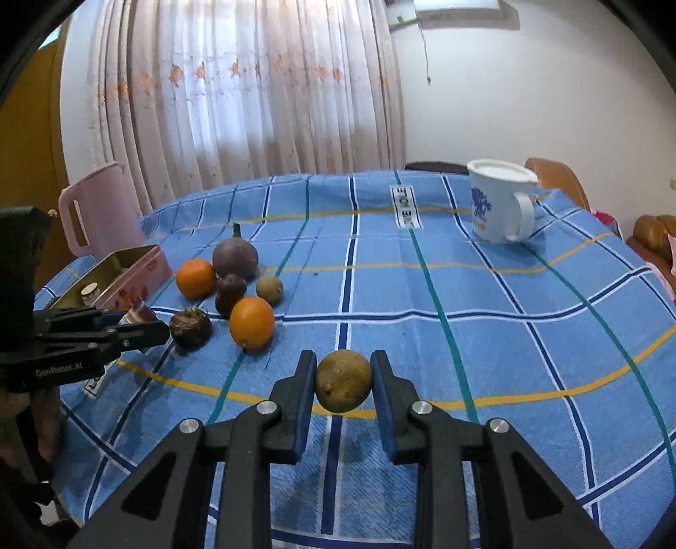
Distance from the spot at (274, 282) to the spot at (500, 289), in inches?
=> Approximately 8 inches.
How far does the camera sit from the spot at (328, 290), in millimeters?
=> Approximately 237 millimeters.
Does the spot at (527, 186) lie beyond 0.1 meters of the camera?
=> Yes.
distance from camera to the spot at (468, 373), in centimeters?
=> Approximately 14 centimeters.
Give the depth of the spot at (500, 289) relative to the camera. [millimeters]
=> Approximately 212 millimeters.
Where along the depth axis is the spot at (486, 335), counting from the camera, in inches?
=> Approximately 7 inches.
